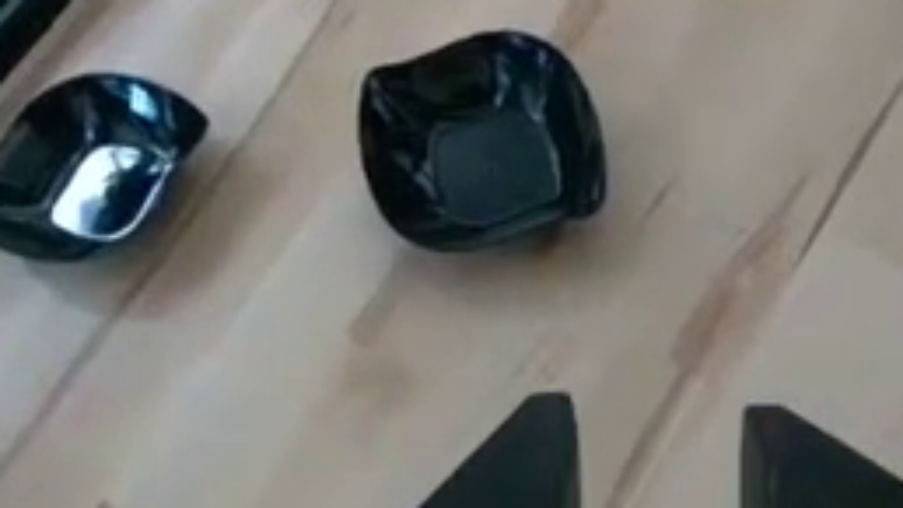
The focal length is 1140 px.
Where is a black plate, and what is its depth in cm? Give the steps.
Position in the image: (481, 134)
Edge pixels: (368, 180), (590, 106)
Size in pixels = sqrt((590 - 368)**2 + (180 - 106)**2) = 234 px
Actual size ~ 8.4 cm
Depth = focal length * actual size / size in pixels = 1140 * 8.4 / 234 = 40.9 cm
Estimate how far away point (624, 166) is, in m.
0.413
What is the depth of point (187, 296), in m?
0.436
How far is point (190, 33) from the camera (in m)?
0.496
